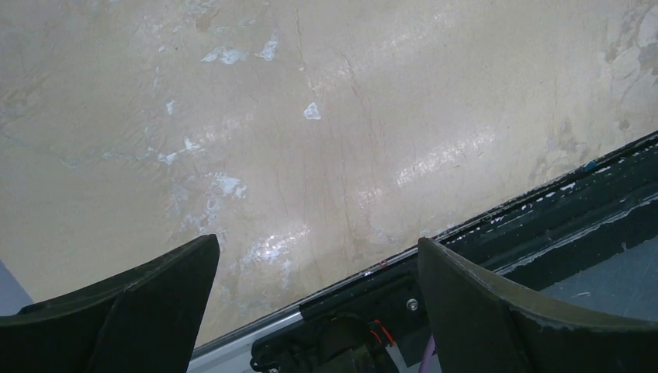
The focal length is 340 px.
Measured from the camera, the closer of point (275, 28) and point (264, 292) is point (275, 28).
Measured from the camera, point (121, 43) is 29.8 cm away.
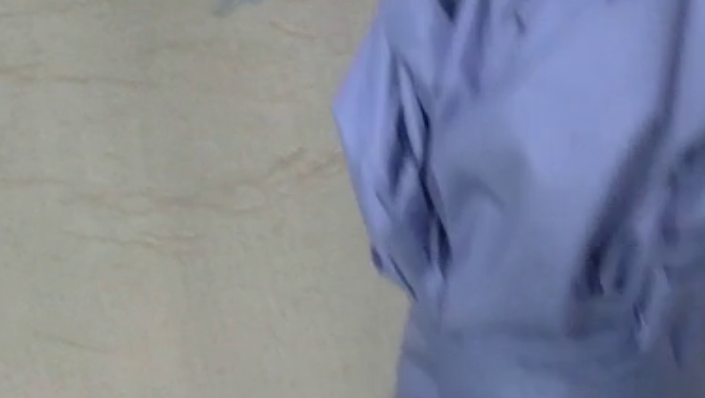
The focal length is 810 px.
Measured from the camera, the closer of point (591, 342) and point (71, 240) is point (591, 342).
Measured from the camera, point (66, 53) is 24.6 cm away.
